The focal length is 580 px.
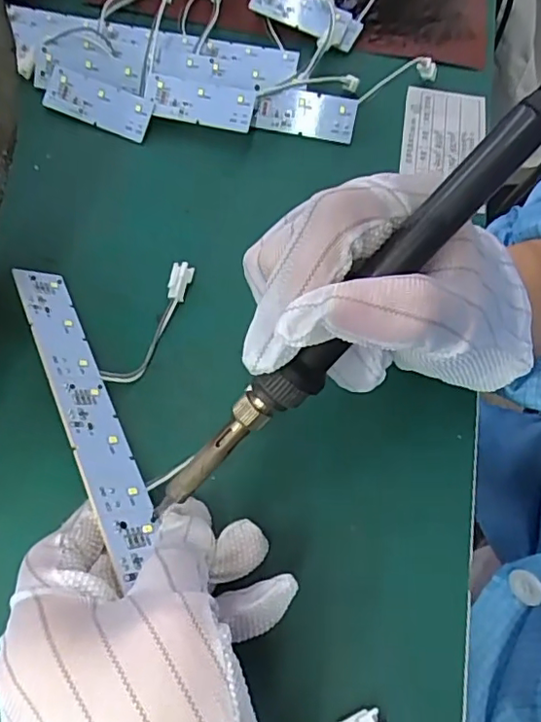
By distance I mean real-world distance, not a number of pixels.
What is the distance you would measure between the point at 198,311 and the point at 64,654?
0.570 ft

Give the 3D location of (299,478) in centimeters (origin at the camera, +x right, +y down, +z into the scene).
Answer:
(1.2, 5.1, 25.0)

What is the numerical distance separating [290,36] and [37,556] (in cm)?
35.8

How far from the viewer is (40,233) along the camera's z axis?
0.312m

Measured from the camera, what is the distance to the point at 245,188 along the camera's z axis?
0.334 metres

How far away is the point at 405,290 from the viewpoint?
6.63 inches

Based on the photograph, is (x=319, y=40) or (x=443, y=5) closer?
(x=319, y=40)

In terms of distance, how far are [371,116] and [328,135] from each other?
0.034 m

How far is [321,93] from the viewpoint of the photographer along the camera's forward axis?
1.111 feet

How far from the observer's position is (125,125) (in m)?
0.338

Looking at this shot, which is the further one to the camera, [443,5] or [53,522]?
[443,5]

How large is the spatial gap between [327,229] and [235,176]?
0.182m

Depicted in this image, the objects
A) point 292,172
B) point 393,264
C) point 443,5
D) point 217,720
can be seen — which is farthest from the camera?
point 443,5

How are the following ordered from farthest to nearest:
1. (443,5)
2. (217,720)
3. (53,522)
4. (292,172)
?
(443,5), (292,172), (53,522), (217,720)

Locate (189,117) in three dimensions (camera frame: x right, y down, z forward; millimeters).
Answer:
(-47, -142, 336)

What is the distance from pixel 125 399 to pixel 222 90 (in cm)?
19.3

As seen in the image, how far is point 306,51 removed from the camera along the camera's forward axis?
14.68 inches

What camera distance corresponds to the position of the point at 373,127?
0.359 meters

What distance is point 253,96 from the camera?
0.333m

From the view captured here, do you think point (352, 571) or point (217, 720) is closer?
point (217, 720)

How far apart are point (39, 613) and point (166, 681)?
1.81 inches

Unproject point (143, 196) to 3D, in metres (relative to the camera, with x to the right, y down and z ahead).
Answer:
(-0.072, -0.094, 0.328)

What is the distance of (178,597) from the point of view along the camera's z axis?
16.6 centimetres
